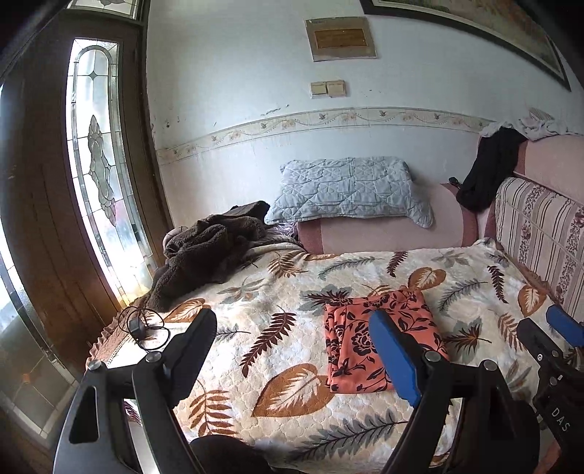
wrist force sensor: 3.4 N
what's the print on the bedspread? Leaves and ferns
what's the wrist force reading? The wrist force sensor reads 3.4 N.
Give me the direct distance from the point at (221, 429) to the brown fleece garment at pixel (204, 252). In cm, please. 57.0 centimeters
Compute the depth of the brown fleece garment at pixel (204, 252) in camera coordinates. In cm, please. 73.5 centimeters
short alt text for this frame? Gripper above a bed with cloths
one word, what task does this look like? Folding
